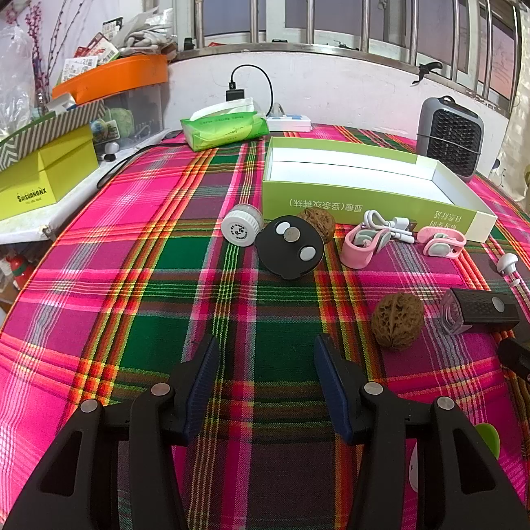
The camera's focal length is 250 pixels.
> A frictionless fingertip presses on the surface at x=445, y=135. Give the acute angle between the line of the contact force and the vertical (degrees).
roughly 82 degrees
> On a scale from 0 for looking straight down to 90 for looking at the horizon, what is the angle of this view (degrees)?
roughly 47 degrees
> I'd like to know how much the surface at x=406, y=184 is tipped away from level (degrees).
roughly 2 degrees
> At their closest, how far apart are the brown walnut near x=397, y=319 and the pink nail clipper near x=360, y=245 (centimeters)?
roughly 4.2cm
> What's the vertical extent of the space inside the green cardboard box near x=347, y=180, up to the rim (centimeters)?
roughly 3.5cm
